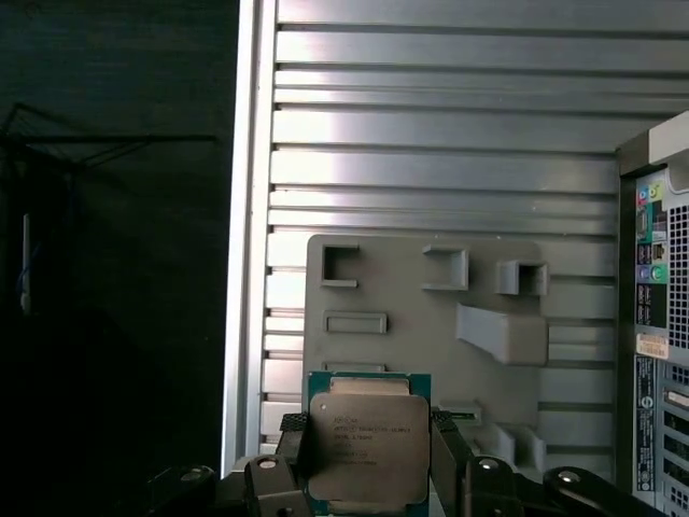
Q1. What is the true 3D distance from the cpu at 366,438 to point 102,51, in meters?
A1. approx 1.532 meters

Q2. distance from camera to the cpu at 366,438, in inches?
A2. It's 5.9 inches away.

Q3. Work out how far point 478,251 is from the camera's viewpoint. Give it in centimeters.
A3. Roughly 39.9 centimeters.

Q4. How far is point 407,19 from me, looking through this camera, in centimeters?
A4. I'd say 41.4 centimeters.

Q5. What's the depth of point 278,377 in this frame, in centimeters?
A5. The depth is 40.4 centimeters.

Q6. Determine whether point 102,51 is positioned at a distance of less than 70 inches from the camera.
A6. yes

